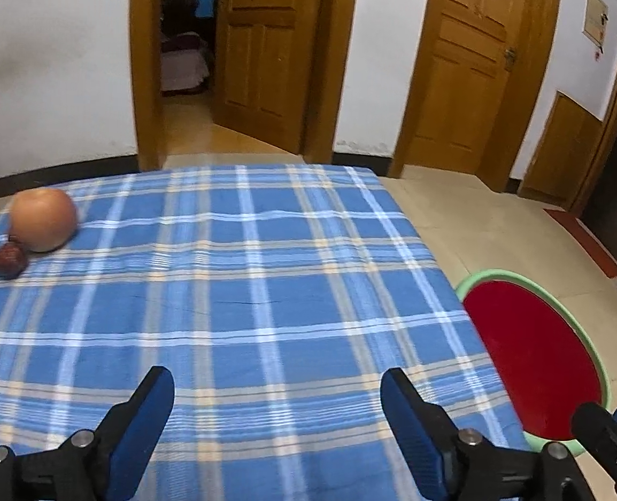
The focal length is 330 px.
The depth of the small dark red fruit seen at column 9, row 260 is 22 cm.
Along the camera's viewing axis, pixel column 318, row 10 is 134 cm out.
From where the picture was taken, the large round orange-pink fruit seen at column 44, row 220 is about 24 cm away.
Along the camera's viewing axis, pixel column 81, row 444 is 6 cm out.
